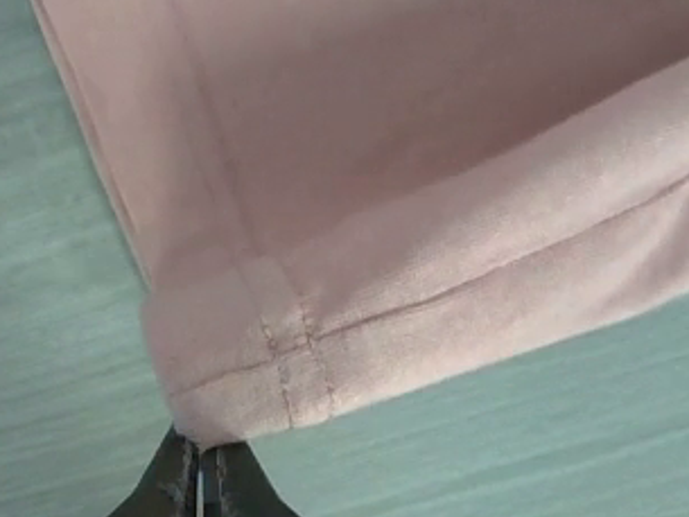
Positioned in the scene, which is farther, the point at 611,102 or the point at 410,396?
the point at 410,396

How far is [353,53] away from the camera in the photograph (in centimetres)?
20.4

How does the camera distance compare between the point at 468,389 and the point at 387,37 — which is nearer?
the point at 387,37

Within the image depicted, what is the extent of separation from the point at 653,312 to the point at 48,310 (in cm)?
17.0

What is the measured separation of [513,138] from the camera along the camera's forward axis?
0.219 m

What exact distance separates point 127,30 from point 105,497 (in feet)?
0.479

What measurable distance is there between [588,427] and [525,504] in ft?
0.119

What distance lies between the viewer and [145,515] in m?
0.096

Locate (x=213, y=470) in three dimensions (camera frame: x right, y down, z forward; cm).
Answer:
(-1.7, 2.8, 11.5)

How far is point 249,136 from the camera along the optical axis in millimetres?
208

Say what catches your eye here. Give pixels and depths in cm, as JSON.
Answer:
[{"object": "shirt", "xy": [520, 50], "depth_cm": 21.2}]

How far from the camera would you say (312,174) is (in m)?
0.214

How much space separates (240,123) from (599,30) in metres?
0.084

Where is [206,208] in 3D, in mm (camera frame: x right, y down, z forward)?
(-34, -12, 214)

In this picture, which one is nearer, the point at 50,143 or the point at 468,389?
the point at 50,143

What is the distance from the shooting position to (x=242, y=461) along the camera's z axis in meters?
0.120

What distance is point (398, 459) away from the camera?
11.01 inches

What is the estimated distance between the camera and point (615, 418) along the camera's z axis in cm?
28.7
